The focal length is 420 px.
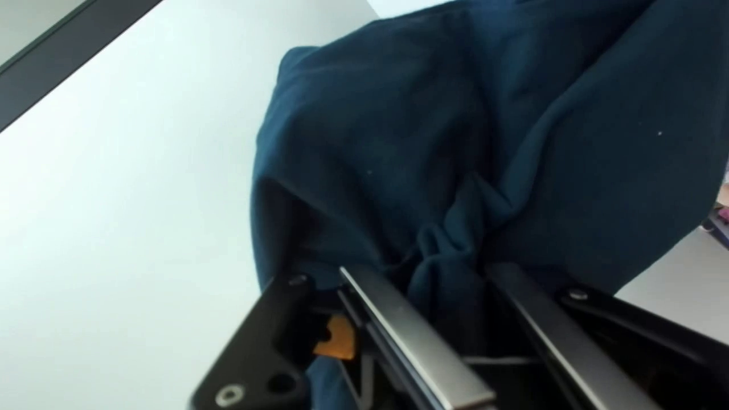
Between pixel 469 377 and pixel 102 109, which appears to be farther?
pixel 102 109

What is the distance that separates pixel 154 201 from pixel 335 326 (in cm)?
107.9

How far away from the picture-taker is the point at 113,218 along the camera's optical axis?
1036mm

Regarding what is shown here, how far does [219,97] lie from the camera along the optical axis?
3.718ft

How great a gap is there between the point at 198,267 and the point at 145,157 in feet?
1.061

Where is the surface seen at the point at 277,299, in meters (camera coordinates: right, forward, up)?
(-0.024, 0.115, -0.025)

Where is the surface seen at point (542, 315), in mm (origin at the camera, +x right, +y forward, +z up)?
(44, 105, -27)

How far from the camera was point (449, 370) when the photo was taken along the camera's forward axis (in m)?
0.081

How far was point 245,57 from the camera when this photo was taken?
116.4 centimetres

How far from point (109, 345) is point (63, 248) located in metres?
0.261

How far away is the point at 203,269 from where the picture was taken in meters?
1.029

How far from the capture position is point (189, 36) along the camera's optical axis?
1173 millimetres

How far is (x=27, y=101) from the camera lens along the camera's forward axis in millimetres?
1105

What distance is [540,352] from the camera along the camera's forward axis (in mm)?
97

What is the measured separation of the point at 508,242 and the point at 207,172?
1052mm

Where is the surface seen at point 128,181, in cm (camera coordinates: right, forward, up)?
(-60.3, 106.1, 6.5)

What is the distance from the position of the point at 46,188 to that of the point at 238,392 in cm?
123.0

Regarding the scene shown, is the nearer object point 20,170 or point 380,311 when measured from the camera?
point 380,311

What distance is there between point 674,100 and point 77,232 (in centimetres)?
119.9

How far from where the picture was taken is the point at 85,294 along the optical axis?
990 mm

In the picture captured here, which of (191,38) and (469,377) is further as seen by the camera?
(191,38)
